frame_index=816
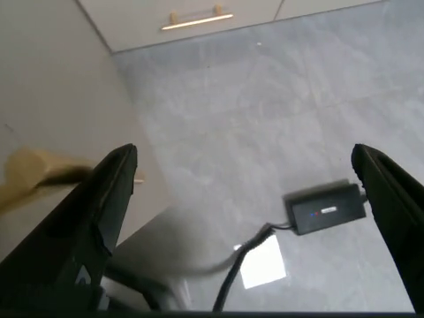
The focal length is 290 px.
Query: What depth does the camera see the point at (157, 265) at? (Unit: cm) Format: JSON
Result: {"value_cm": 79}
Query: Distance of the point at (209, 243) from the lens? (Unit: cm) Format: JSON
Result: {"value_cm": 79}
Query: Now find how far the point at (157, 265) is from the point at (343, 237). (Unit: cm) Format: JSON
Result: {"value_cm": 53}
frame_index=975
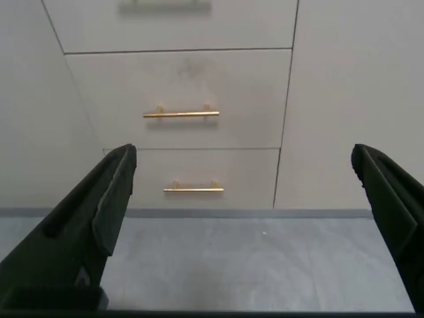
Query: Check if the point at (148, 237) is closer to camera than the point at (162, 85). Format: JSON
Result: {"value": false}
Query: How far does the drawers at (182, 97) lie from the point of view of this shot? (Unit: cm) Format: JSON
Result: {"value_cm": 59}
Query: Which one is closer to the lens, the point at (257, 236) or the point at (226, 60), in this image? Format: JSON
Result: {"value": "point at (226, 60)"}
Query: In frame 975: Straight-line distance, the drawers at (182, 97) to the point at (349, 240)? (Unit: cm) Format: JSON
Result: {"value_cm": 61}
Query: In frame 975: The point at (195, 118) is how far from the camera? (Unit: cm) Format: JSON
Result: {"value_cm": 63}
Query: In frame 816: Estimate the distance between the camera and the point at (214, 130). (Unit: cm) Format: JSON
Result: {"value_cm": 81}
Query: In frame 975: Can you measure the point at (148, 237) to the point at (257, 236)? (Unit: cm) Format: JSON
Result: {"value_cm": 31}
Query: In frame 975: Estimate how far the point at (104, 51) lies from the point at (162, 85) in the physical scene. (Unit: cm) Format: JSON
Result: {"value_cm": 12}
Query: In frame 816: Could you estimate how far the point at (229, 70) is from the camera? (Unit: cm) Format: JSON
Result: {"value_cm": 84}
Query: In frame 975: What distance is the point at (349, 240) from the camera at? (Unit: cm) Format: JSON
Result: {"value_cm": 80}
